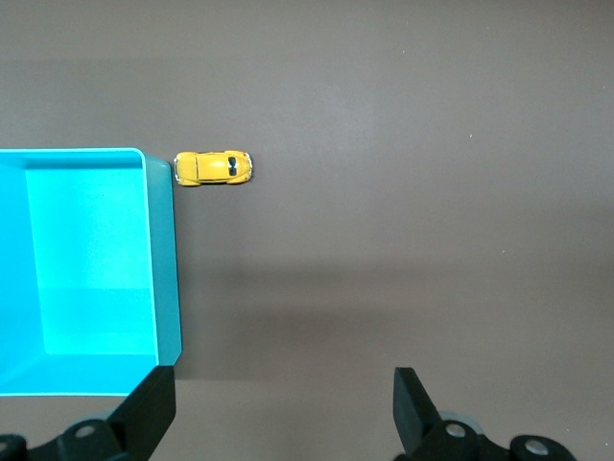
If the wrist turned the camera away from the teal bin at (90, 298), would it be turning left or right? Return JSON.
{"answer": "right"}
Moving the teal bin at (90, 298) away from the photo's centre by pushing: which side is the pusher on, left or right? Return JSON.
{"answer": "right"}
